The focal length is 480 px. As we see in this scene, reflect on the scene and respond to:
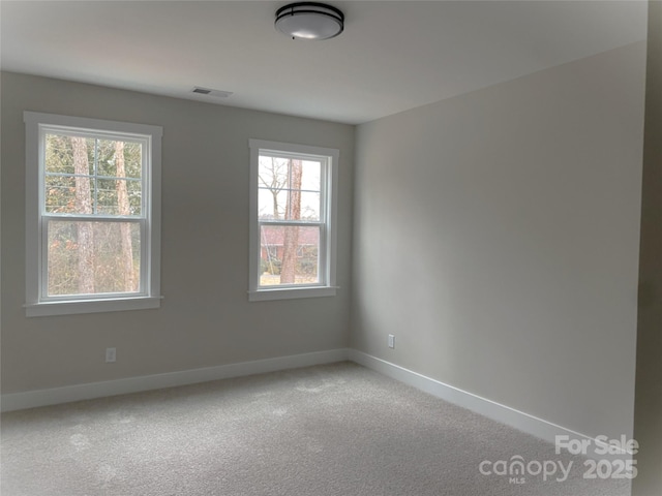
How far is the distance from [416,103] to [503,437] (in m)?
2.80

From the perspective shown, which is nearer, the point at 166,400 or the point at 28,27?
the point at 28,27

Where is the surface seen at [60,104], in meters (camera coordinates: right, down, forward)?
(-2.11, -1.12, 3.78)

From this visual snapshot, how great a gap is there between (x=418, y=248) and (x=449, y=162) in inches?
32.7

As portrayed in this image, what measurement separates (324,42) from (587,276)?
2.20m

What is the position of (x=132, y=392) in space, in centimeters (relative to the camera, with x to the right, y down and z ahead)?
(-168, 123, 412)

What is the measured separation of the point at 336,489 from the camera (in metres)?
2.65

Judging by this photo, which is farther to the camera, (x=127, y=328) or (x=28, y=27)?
(x=127, y=328)

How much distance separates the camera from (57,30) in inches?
110

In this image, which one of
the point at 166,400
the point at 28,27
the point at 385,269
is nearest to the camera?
the point at 28,27

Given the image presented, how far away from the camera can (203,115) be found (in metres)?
4.38

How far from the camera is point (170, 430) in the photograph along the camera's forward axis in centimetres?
337

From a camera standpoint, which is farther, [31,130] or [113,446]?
[31,130]

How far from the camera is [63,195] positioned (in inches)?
153

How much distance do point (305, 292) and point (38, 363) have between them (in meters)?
2.41

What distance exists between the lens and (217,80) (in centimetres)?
369

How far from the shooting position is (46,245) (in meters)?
3.79

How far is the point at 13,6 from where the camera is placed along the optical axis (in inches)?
97.7

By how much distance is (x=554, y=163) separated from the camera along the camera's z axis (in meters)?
3.28

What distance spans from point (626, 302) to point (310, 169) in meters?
3.21

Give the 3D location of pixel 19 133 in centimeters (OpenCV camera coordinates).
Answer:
(-233, -86, 362)

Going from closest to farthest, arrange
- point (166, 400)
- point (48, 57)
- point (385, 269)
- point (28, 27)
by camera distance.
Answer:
point (28, 27), point (48, 57), point (166, 400), point (385, 269)

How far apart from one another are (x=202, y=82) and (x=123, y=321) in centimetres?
208
